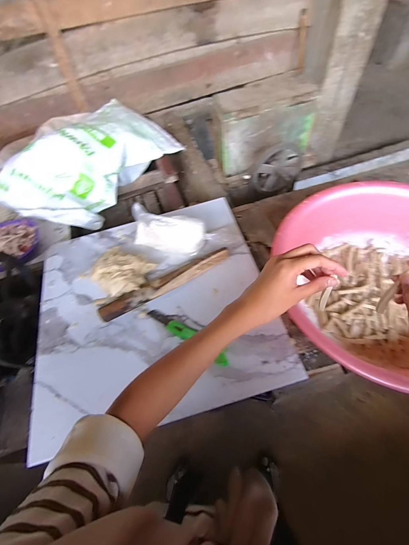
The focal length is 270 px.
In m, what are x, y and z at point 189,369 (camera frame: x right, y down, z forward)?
(-0.018, 0.115, 0.322)

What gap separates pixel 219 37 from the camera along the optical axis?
54.11 inches

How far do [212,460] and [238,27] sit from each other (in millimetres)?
2076

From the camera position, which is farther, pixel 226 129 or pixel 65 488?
pixel 226 129

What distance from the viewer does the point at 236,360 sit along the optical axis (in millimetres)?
504

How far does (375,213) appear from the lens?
0.58m

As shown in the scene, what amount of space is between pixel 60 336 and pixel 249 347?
0.40 m

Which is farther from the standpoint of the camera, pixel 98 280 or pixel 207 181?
pixel 207 181

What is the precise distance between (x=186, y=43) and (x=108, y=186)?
0.90 meters

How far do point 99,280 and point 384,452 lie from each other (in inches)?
48.51

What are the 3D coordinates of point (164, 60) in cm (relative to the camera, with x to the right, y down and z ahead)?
(-20.1, -106.8, 136.0)

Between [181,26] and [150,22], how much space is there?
146 millimetres

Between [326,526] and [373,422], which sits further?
[373,422]

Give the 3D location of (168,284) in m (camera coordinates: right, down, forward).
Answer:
(-0.078, 0.026, 0.582)

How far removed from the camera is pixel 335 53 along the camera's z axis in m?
1.40

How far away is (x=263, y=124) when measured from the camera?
93.1cm

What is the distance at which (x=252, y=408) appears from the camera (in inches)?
48.33

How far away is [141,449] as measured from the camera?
1.012 feet

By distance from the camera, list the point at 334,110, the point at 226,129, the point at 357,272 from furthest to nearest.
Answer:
the point at 334,110, the point at 226,129, the point at 357,272

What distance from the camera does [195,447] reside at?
1197 millimetres

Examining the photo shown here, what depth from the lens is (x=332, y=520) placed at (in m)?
1.01

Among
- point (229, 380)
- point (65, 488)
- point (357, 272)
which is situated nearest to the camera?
point (65, 488)

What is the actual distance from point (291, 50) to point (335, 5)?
249 millimetres
